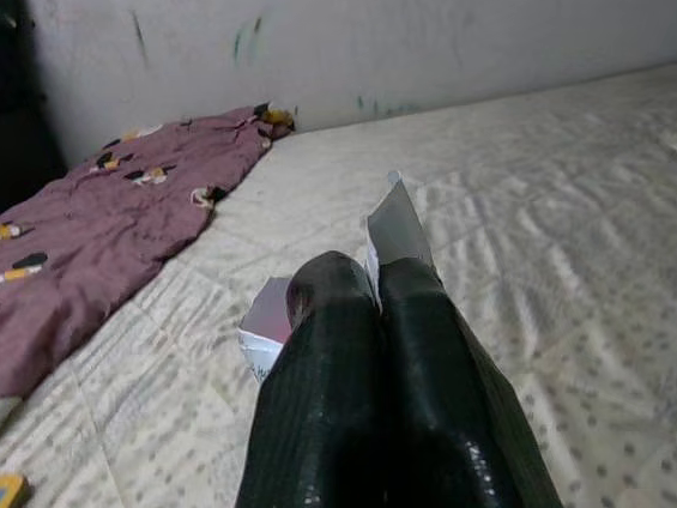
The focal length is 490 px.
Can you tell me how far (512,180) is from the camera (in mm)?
726

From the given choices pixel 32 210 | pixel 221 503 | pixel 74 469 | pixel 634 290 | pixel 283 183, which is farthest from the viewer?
pixel 32 210

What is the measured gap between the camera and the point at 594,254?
503 mm

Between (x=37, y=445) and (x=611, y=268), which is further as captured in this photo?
(x=611, y=268)

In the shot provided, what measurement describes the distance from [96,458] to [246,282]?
0.879 feet

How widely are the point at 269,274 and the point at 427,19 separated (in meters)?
0.905

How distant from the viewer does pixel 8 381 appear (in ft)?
1.511

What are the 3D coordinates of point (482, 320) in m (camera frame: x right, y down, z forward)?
(0.128, 0.060, 0.439)

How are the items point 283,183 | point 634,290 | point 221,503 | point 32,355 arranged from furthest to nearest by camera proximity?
point 283,183
point 32,355
point 634,290
point 221,503

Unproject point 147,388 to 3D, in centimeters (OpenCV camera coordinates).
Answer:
(-17.7, 12.5, 44.9)

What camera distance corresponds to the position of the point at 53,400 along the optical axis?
0.464 meters

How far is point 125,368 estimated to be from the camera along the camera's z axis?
0.488 m

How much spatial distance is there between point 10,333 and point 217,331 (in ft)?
0.815

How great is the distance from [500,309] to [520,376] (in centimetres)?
9.2

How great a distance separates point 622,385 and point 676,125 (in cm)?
64.1

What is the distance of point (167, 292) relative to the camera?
24.55 inches

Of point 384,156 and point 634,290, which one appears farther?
point 384,156

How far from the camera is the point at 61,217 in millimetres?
988

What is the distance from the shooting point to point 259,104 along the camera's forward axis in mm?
1353

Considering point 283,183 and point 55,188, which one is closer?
point 283,183

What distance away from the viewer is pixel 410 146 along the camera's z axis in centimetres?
99.4

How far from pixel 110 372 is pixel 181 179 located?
2.129 ft

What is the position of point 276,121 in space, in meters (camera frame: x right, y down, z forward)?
(-0.171, -0.360, 1.324)
